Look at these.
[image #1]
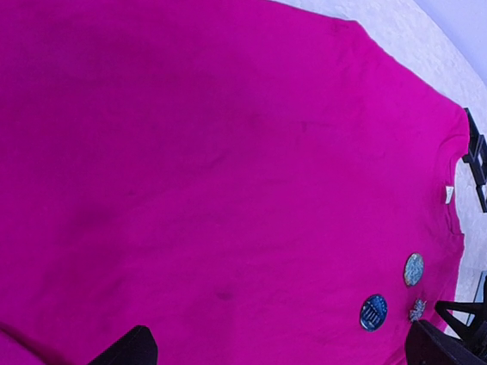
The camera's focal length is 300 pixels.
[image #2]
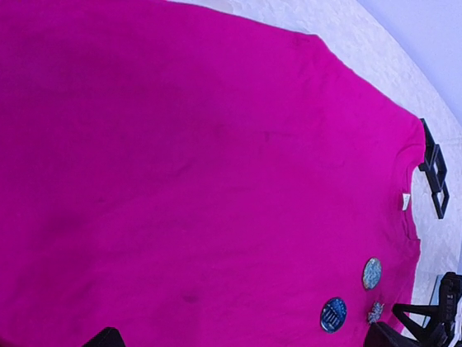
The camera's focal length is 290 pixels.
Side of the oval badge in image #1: right.
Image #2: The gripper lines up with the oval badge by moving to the right.
